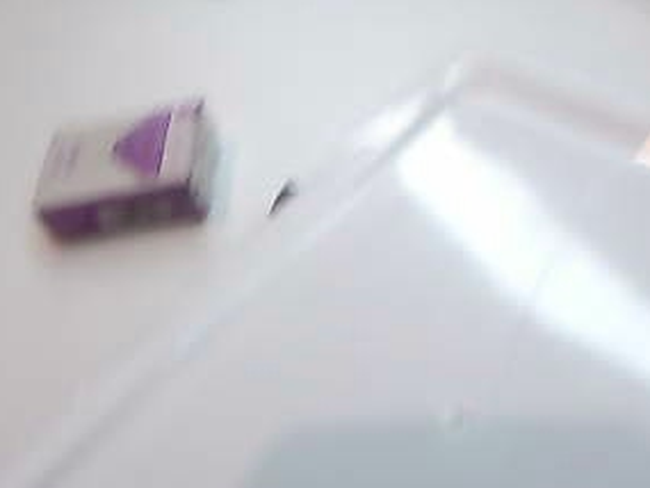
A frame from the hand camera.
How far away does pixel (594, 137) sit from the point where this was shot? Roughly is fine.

8 inches

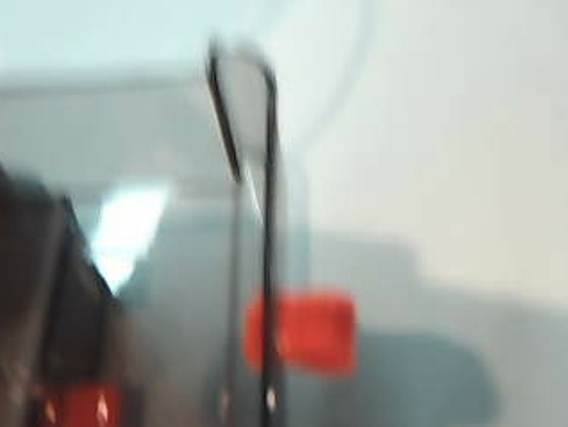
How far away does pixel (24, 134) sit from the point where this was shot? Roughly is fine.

8 inches

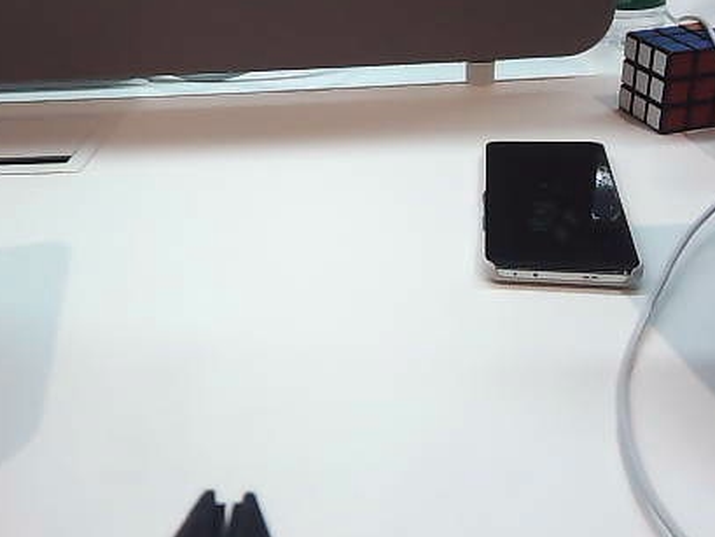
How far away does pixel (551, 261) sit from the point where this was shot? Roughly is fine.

17 inches

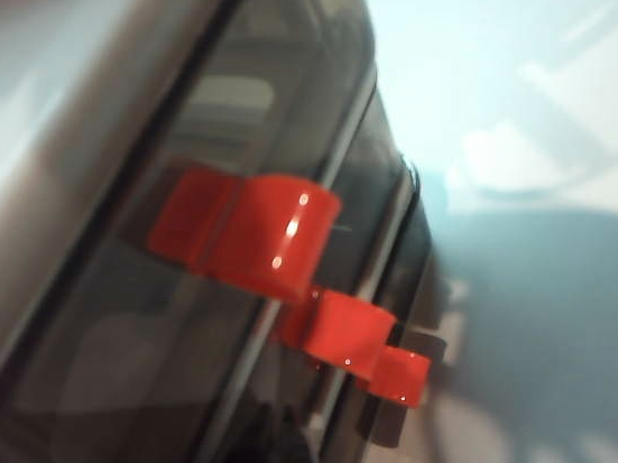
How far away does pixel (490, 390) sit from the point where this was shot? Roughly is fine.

6 inches

